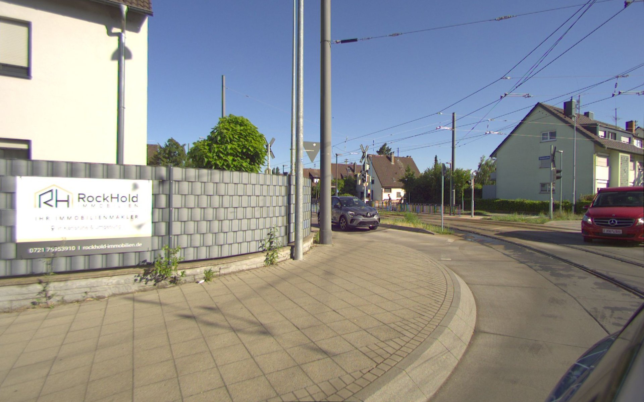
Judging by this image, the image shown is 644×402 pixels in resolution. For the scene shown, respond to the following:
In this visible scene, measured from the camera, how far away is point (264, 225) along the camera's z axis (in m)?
6.28

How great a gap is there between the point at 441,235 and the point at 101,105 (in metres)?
12.2

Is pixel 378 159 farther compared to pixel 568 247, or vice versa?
pixel 378 159

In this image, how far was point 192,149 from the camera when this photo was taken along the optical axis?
8683 mm

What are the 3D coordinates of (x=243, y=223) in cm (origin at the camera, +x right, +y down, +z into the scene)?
(-130, 44, 581)

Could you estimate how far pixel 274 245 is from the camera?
6.46 meters

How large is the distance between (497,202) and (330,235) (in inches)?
1227

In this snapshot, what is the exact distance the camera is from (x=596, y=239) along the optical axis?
11.5 meters

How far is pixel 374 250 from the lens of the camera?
8074 millimetres

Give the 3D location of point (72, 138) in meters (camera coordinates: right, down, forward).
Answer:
(-6.64, -1.55, 9.04)

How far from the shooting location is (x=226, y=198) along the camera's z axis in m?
5.57

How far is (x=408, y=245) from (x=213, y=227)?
6.56 metres

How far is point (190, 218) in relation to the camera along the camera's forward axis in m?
5.21

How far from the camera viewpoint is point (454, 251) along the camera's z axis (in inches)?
366

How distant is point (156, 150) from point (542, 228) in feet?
166

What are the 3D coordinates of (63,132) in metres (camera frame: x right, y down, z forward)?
(-6.82, -1.66, 8.93)

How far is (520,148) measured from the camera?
3918cm

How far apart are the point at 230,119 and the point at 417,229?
32.2ft

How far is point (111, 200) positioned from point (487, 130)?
872 inches

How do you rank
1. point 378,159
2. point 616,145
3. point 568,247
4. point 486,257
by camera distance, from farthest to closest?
1. point 378,159
2. point 616,145
3. point 568,247
4. point 486,257

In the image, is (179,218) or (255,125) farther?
(255,125)

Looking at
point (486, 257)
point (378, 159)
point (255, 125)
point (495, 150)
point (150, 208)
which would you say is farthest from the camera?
point (378, 159)

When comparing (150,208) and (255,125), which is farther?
(255,125)
